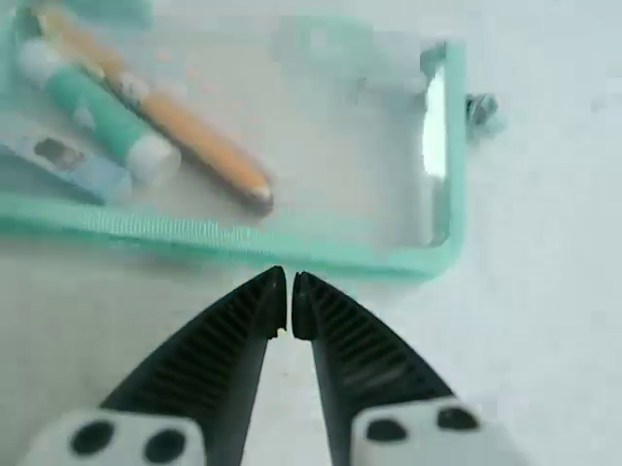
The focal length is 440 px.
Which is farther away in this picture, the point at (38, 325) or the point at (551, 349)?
point at (551, 349)
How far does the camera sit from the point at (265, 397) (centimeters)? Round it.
18
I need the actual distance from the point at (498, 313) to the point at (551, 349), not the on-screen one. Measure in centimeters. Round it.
3
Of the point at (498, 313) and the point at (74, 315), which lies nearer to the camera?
point at (74, 315)
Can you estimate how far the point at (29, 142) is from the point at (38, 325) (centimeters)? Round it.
9
